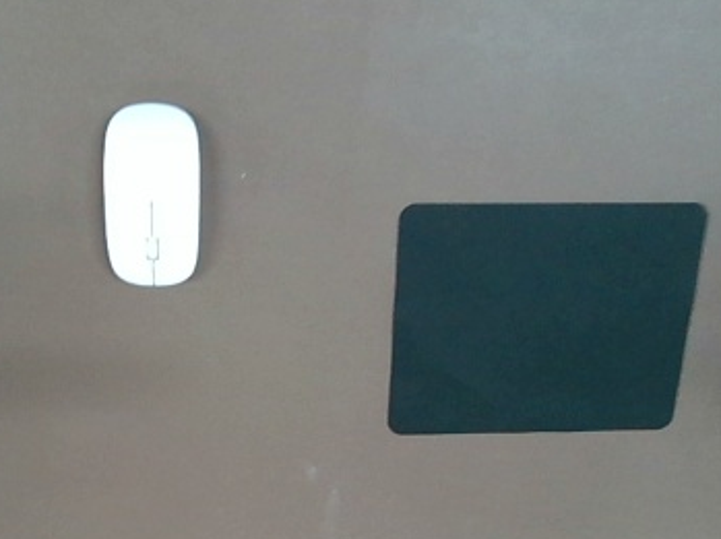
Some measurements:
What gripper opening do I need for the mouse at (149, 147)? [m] Approx. 0.058 meters
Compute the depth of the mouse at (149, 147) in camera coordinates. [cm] Approx. 48.3 centimeters
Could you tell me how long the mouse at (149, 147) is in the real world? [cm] Approx. 11.3 centimeters
